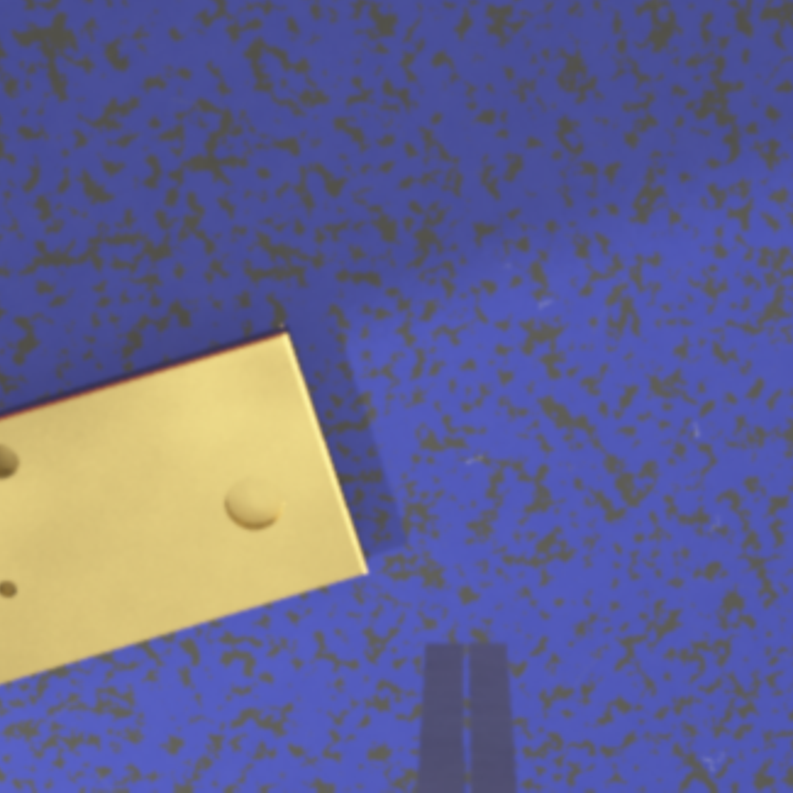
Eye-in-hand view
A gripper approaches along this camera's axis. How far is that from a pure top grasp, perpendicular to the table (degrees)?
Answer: 18 degrees
